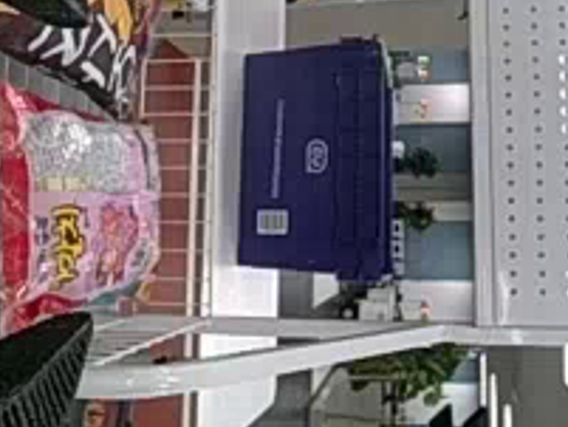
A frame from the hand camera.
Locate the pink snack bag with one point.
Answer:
x=69, y=205
